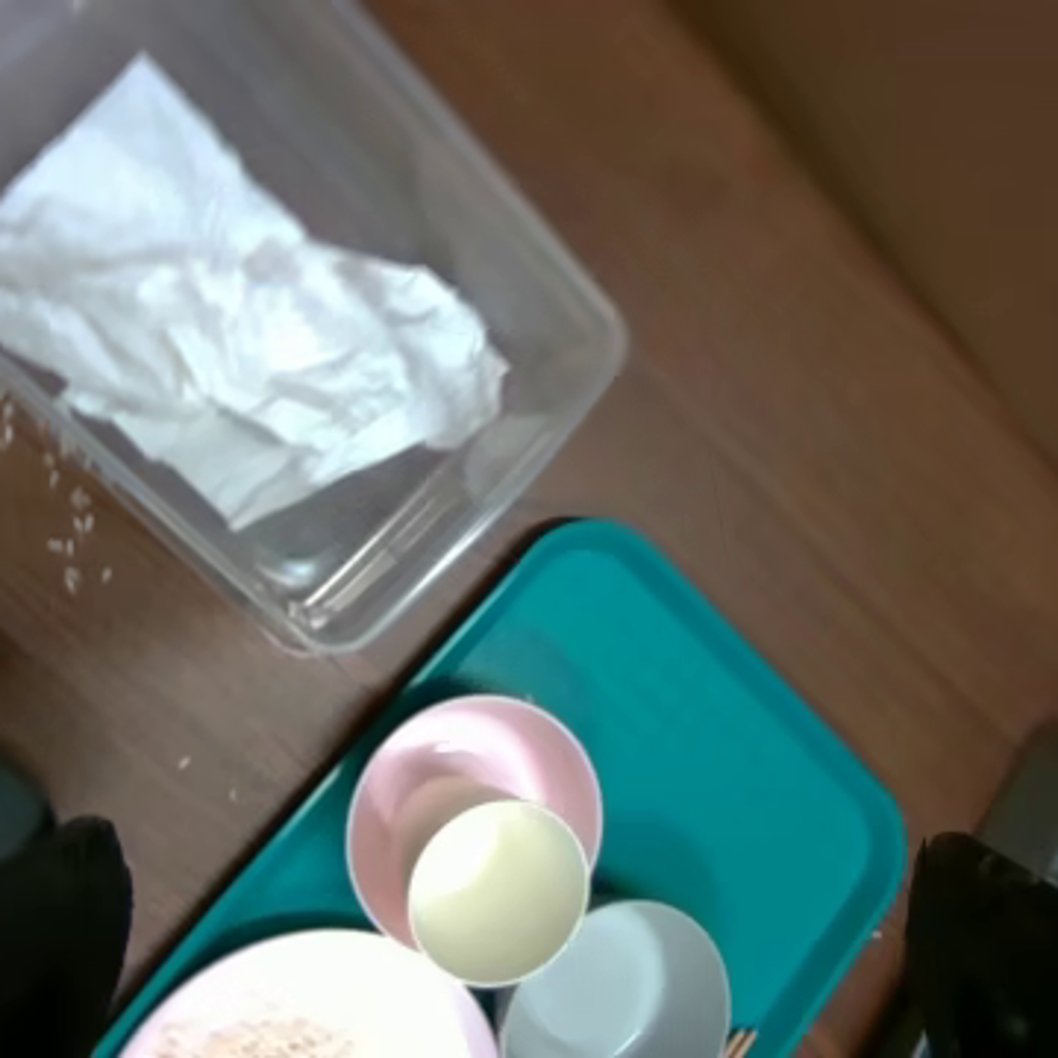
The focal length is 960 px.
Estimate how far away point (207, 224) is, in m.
0.387
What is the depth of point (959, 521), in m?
0.594
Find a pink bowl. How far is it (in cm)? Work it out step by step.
Location: (483, 747)
Edge pixels: (347, 860), (585, 752)
Size in the image = √((585 − 347)² + (860 − 752)²) = 261 px
Real size ≈ 11.7 cm
Distance from the camera = focal length × real size / size in the image = 960 × 11.7 / 261 = 43.0 cm
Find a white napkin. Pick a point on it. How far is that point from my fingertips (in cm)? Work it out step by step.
Where the fingertips would meet: pixel (514, 870), depth ≈ 9.5 cm
White napkin: pixel (280, 357), depth ≈ 39.8 cm
Ahead = object depth − fingertip depth = 39.8 − 9.5 = 30.3 cm
Right of the fingertips ≈ -10.1 cm
Down from the fingertips ≈ -10.7 cm
Distance = √(ahead² + right² + down²) = √(30.3² + (-10.1)² + (-10.7)²) = 33.7 cm
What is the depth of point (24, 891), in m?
0.076
